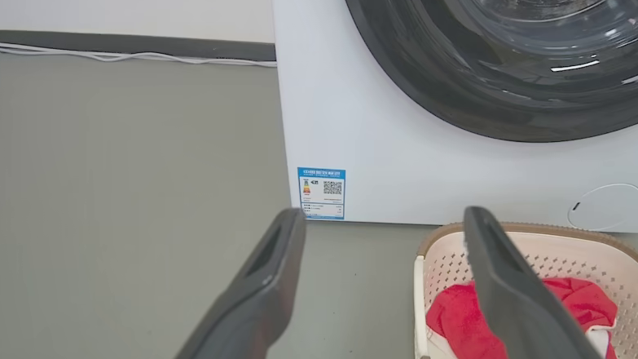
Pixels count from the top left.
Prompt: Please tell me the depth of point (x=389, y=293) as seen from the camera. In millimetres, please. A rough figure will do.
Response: 564 mm or so.

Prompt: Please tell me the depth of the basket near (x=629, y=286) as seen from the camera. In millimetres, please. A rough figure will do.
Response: 435 mm or so.

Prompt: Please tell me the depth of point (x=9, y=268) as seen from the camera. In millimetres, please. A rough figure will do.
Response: 642 mm or so.

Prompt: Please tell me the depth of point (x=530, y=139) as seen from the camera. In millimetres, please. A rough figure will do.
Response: 458 mm or so.

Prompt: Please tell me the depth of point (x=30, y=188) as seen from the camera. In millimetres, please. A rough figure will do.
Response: 753 mm or so.

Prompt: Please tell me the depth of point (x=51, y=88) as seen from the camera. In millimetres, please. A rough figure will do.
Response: 962 mm or so.

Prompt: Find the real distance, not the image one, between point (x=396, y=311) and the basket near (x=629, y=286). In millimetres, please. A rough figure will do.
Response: Roughly 299 mm in a straight line.

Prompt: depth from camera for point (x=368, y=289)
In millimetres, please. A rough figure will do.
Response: Somewhere near 571 mm.

